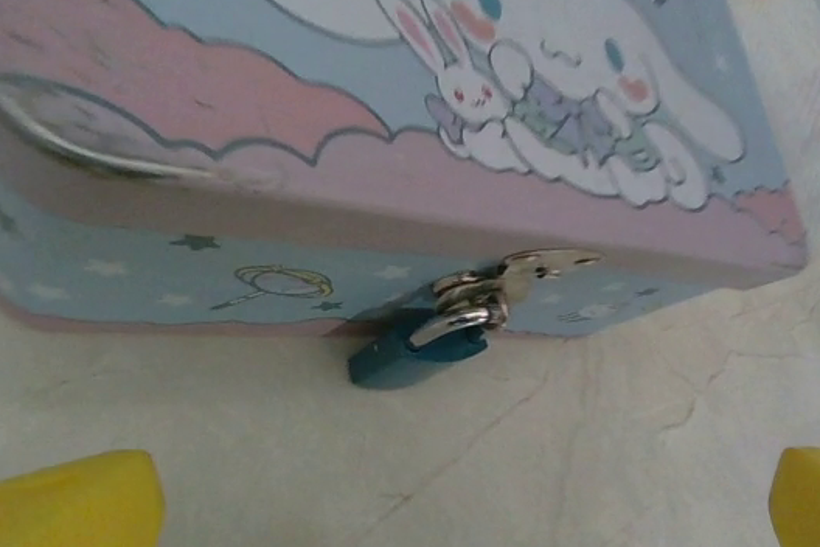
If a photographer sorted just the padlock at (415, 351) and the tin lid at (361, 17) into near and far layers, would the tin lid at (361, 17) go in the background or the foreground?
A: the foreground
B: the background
A
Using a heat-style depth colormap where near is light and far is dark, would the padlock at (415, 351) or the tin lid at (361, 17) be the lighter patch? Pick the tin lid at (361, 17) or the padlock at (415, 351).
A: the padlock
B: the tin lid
B
